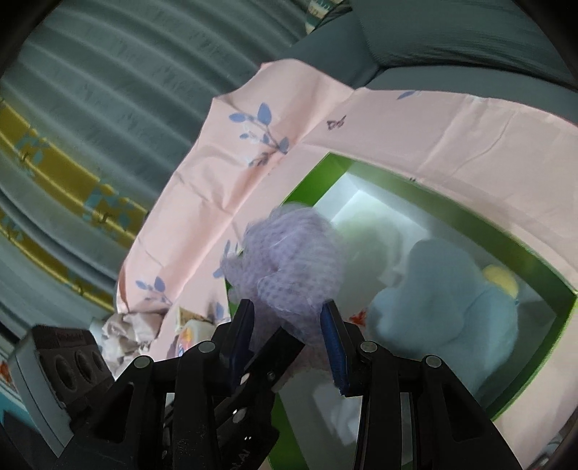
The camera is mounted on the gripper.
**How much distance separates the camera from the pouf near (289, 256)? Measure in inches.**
4.3 in

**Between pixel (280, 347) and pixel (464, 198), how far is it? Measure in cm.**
21.5 cm

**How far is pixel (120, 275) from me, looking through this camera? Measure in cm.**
59.7 cm

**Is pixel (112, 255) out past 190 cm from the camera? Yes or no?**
no

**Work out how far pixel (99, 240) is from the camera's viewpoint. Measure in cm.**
83.9 cm

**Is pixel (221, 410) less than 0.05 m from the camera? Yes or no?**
no

